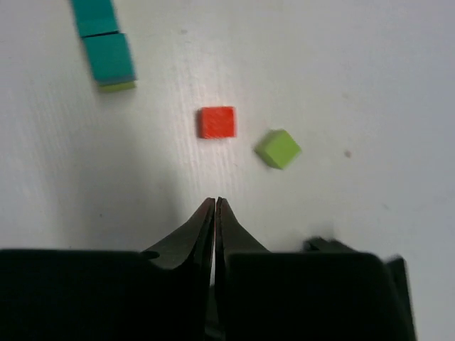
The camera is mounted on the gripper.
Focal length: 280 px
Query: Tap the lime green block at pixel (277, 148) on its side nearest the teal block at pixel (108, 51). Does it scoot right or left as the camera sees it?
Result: right
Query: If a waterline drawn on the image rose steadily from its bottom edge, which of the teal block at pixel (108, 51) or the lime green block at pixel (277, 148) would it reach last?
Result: the teal block
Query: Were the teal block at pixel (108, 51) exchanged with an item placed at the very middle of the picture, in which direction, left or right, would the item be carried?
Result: left
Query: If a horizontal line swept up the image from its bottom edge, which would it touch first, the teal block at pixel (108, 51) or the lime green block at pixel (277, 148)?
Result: the lime green block
